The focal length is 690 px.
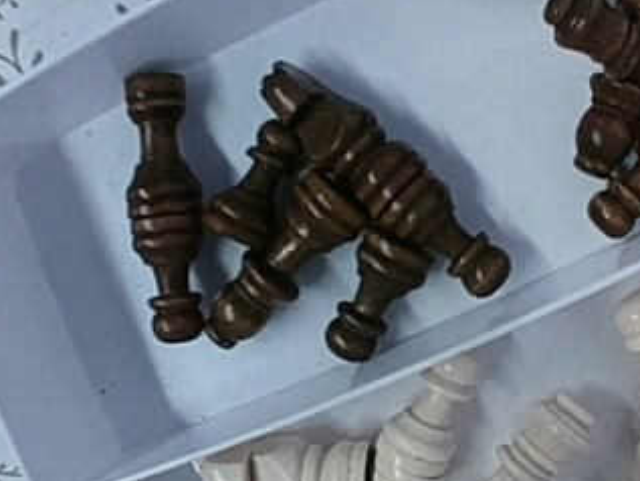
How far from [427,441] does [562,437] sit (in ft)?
0.095

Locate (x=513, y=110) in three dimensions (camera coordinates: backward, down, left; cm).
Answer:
(-14.2, -2.8, -4.1)

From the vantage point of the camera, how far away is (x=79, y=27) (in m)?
0.162

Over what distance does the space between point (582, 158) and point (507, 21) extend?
3.5cm

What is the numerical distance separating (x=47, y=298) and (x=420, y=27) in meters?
0.109

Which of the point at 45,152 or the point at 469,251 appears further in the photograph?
the point at 45,152

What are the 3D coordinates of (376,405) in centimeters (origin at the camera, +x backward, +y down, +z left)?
(-14.8, 3.6, -1.2)

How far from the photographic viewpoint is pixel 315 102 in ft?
0.451

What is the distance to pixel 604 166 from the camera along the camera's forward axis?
133 mm

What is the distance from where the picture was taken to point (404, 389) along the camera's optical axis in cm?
14.7

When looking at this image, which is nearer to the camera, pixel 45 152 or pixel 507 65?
pixel 507 65

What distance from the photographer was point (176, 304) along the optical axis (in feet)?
0.474

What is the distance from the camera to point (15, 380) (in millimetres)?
135

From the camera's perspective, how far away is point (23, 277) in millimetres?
154

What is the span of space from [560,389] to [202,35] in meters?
0.109

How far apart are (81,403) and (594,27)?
0.138 m

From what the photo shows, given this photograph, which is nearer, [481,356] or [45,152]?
[481,356]

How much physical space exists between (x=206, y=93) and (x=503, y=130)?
2.64 inches

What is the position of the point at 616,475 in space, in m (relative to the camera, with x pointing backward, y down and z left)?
(-0.140, 0.054, -0.066)

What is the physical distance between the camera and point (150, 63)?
0.144 meters

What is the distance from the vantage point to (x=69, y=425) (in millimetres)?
146
